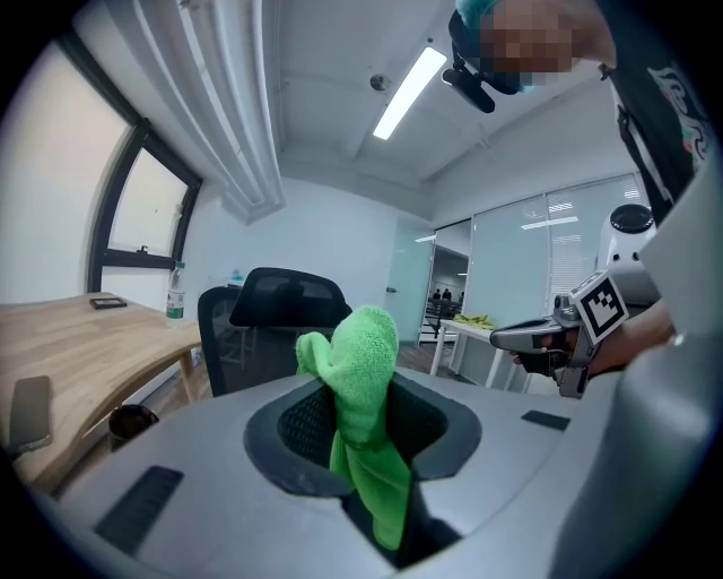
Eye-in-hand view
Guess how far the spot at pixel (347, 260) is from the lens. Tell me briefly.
2.77 m or so.
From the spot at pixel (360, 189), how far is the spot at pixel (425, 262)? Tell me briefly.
~1.83 m
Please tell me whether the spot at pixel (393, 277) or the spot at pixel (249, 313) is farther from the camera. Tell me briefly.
The spot at pixel (393, 277), by depth.
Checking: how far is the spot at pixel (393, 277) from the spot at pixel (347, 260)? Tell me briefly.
It comes to 0.88 m.
